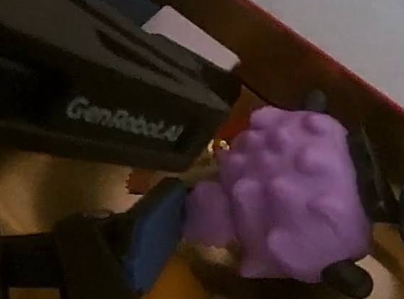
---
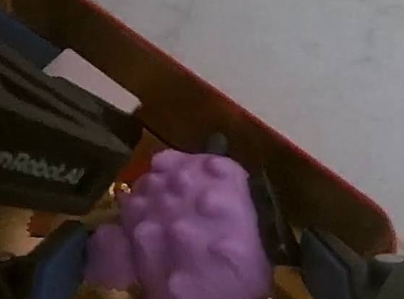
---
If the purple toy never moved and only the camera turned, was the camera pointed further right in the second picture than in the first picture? yes
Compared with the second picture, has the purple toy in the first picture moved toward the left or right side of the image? right
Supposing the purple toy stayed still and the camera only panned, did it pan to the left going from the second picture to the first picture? yes
